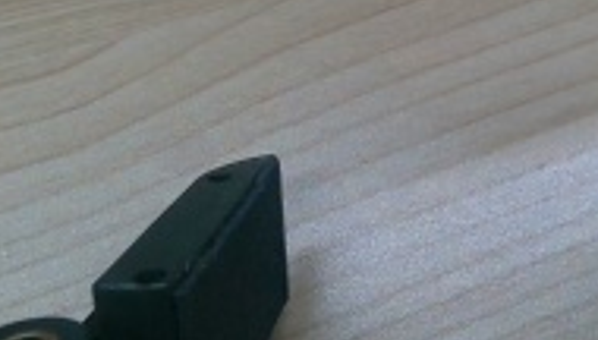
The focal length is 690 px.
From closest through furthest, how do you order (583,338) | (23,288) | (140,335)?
(140,335) → (583,338) → (23,288)

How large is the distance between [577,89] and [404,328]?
5.5 centimetres

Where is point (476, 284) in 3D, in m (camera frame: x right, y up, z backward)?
(0.028, -0.019, -0.107)

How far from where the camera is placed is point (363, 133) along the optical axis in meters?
0.12

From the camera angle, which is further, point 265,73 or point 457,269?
point 265,73

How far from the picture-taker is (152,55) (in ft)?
0.46

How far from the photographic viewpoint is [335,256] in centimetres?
11.3

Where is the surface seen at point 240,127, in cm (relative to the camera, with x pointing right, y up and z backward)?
(-1.0, 0.8, -12.8)

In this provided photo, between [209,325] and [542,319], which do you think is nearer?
[209,325]

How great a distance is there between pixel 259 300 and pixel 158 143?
0.166 feet

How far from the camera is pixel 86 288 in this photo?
119 mm

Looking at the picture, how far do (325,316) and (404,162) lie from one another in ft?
0.10

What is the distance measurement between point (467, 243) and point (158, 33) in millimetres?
74

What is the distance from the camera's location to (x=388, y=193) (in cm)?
11.7

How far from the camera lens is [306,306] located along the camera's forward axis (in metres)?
0.11

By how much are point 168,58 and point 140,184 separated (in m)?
0.03

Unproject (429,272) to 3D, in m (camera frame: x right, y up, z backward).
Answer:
(0.021, -0.017, -0.109)

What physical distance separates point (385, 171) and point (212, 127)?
1.29 inches

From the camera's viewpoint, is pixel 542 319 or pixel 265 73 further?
pixel 265 73

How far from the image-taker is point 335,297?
0.362 ft

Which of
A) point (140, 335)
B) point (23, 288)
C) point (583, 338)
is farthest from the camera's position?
point (23, 288)

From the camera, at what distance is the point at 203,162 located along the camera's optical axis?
126mm

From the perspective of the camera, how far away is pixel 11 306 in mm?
119
